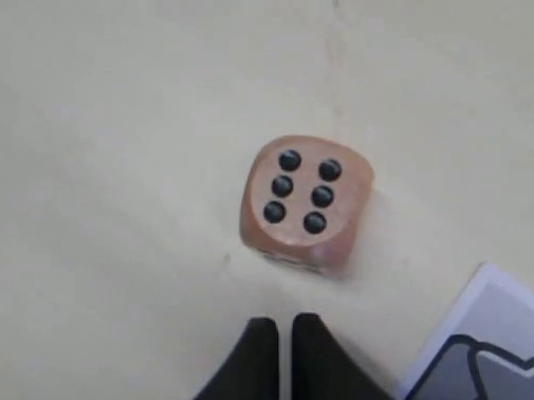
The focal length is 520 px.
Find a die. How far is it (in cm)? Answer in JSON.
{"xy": [308, 191], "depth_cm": 12.3}
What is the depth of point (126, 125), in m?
0.167
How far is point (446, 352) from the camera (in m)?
0.139
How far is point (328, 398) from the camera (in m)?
0.079
